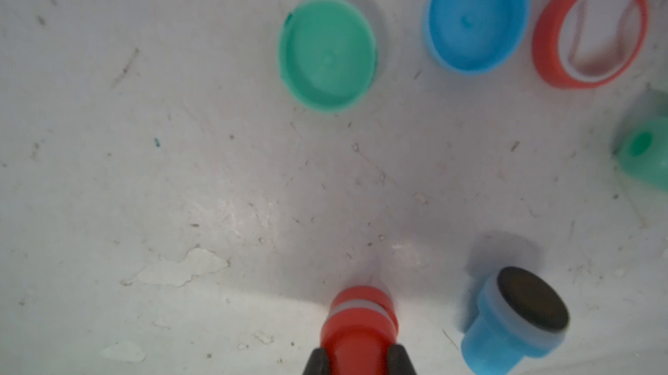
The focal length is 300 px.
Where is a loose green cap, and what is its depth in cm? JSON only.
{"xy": [326, 54], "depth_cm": 8.3}
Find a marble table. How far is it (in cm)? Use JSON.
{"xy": [122, 166], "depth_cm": 9.5}
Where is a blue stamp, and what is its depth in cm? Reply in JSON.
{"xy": [509, 324], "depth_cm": 9.5}
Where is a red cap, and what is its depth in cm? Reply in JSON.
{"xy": [590, 30], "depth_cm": 7.9}
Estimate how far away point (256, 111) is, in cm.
9.0
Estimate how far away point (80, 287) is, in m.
0.110
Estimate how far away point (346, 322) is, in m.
0.091
